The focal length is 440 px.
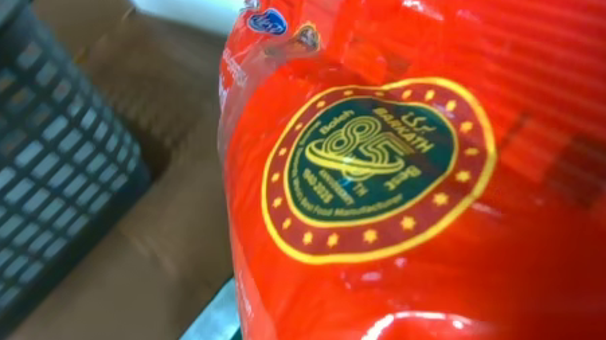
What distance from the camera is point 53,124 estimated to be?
1.473ft

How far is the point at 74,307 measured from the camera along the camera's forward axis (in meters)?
0.54

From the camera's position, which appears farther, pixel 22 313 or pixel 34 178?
pixel 22 313

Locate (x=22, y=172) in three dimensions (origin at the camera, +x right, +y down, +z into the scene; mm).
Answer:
(-278, 3, 445)

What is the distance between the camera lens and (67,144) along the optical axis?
47.0 centimetres

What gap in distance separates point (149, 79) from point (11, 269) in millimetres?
381

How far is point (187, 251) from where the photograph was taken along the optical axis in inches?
21.02

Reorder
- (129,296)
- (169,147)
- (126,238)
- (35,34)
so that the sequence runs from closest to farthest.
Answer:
(35,34), (129,296), (126,238), (169,147)

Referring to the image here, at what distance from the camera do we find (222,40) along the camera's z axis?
755 mm

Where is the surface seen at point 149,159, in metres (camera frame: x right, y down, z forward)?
(-0.221, -0.015, 0.647)

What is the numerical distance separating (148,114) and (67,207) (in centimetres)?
24.1

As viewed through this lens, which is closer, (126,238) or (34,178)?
(34,178)

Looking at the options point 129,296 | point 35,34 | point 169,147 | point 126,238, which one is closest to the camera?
point 35,34

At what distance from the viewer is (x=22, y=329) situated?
0.55 m

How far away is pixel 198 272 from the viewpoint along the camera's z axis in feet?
1.68

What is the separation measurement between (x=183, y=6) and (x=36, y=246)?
18.52 inches

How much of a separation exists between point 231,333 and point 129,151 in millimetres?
262

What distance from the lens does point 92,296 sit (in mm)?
542

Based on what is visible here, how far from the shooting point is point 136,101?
734 mm

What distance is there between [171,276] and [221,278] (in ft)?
0.22

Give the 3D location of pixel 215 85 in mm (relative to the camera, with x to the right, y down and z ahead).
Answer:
(-134, -131, 695)

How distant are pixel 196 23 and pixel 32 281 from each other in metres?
0.49

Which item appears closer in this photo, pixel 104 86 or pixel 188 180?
pixel 188 180
